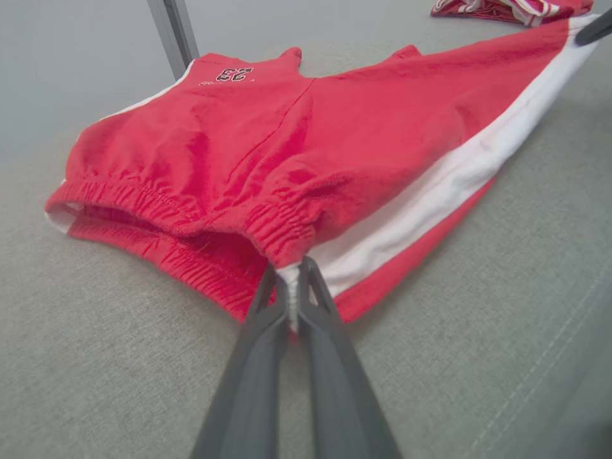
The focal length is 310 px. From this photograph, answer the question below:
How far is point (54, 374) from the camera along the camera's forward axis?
0.134 metres

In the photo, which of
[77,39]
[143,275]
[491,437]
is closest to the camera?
[491,437]

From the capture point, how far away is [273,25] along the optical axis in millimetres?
680

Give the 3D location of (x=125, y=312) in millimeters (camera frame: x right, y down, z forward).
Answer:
(-88, 41, 152)

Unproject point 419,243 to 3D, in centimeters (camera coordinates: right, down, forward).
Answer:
(5.2, 0.6, 14.9)

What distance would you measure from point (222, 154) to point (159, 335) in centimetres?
13.3

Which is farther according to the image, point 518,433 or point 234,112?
point 234,112

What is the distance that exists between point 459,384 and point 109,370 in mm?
150

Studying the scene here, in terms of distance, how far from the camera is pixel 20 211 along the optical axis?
21.7cm

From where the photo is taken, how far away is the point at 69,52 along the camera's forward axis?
1.622 feet

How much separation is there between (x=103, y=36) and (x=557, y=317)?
69.8 cm

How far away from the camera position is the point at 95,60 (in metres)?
0.524

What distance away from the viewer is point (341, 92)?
0.272 meters

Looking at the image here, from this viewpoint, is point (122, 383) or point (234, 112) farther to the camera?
point (234, 112)

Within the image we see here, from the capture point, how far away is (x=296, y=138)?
0.233 meters

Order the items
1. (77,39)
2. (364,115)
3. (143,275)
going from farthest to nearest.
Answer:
1. (77,39)
2. (364,115)
3. (143,275)

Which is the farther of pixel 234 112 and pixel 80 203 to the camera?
pixel 234 112

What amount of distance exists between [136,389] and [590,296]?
21.8 cm

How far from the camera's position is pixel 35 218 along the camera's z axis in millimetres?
207

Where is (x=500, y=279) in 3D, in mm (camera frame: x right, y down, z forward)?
(100, 26, 164)

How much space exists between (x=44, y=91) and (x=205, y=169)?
51.4 centimetres

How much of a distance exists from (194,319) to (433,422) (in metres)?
0.111

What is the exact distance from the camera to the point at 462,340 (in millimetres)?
146
